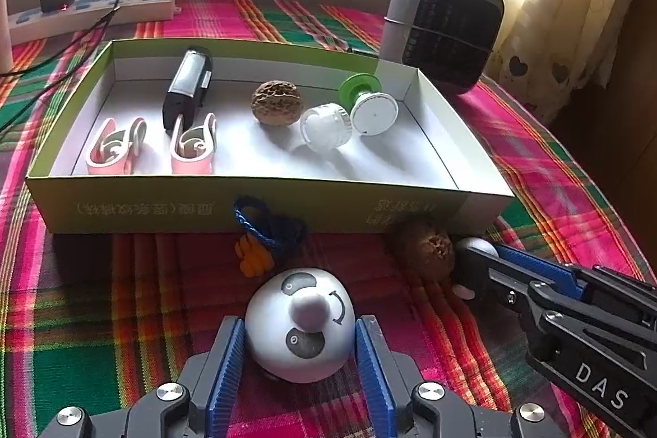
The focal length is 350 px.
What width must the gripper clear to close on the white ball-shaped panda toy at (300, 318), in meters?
~0.038 m
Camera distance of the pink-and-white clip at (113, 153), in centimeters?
~14.6 cm
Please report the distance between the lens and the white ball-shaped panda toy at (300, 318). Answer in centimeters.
~11.1 cm
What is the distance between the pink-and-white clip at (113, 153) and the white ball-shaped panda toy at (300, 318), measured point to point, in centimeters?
~11.7 cm
